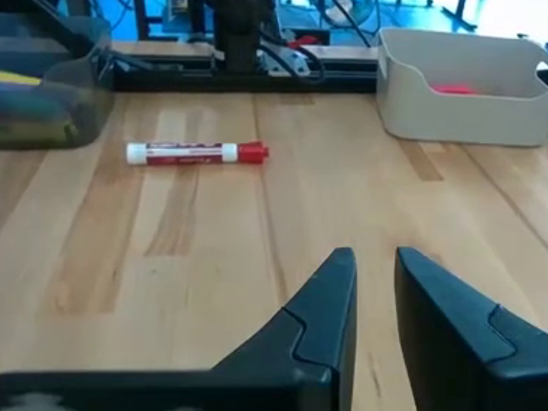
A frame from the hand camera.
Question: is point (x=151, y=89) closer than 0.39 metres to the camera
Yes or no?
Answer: no

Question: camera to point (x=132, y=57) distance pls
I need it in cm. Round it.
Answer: Point (x=132, y=57) sits about 59 centimetres away.

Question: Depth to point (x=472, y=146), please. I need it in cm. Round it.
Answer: The depth is 48 centimetres.

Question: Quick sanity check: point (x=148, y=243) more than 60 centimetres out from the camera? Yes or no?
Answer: no

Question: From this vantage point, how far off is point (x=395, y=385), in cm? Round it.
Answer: Approximately 25 centimetres.

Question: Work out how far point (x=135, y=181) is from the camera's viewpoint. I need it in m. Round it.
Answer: Somewhere near 0.41 metres.

